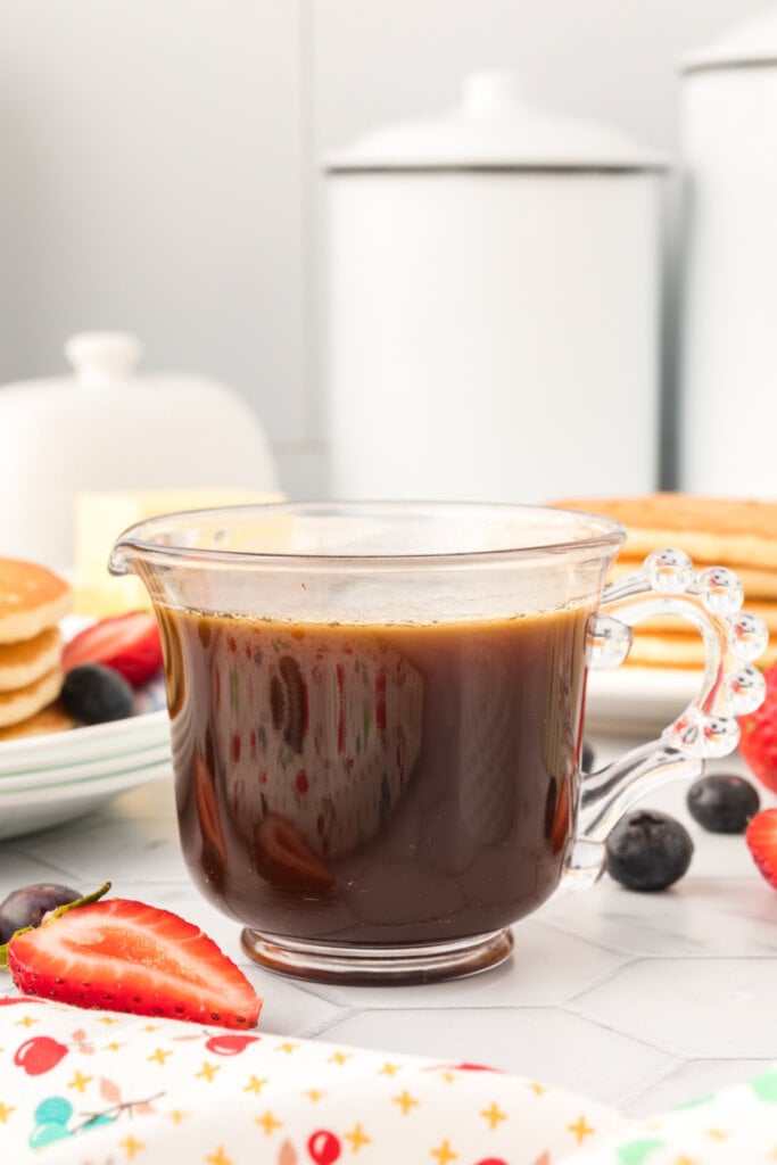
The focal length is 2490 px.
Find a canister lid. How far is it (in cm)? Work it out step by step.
Location: (495, 138)
Edges: (328, 160), (659, 154)
Apparent size = √((659 − 328)² + (160 − 154)²) = 331 px
Physical size ≈ 11.7 cm
Depth = focal length × physical size ÷ apparent size = 2490 × 11.7 ÷ 331 = 88.0 cm
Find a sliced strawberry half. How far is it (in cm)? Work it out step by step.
Location: (118, 646)
Edges: (63, 647), (160, 644)
Apparent size = √((160 − 63)² + (647 − 644)²) = 97 px
Physical size ≈ 2.3 cm
Depth = focal length × physical size ÷ apparent size = 2490 × 2.3 ÷ 97 = 59.0 cm
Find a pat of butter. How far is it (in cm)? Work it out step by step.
Location: (112, 523)
Edges: (75, 579), (271, 493)
Apparent size = √((271 − 75)² + (579 − 493)²) = 214 px
Physical size ≈ 6.6 cm
Depth = focal length × physical size ÷ apparent size = 2490 × 6.6 ÷ 214 = 76.8 cm
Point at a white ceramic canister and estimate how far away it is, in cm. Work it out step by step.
Location: (493, 307)
Edges: (482, 496), (506, 77)
Apparent size = √((506 − 482)² + (496 − 77)²) = 420 px
Physical size ≈ 15.3 cm
Depth = focal length × physical size ÷ apparent size = 2490 × 15.3 ÷ 420 = 90.7 cm
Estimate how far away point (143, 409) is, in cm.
88.2
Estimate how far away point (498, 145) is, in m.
0.878
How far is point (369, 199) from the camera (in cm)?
90.0
